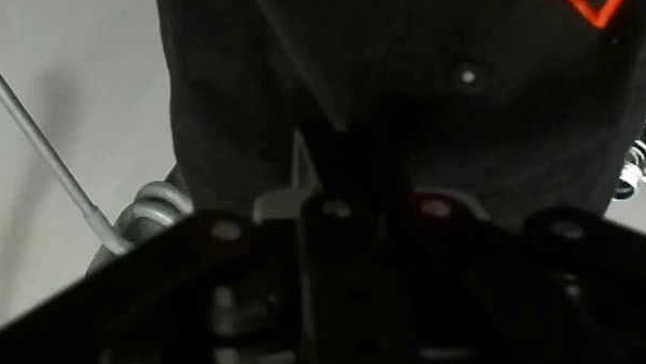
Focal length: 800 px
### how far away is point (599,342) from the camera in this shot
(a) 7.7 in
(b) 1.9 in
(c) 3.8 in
c

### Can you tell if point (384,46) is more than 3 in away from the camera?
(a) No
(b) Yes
b

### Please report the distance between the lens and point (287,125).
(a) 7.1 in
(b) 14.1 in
a

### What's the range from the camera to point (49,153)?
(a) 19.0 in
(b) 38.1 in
a

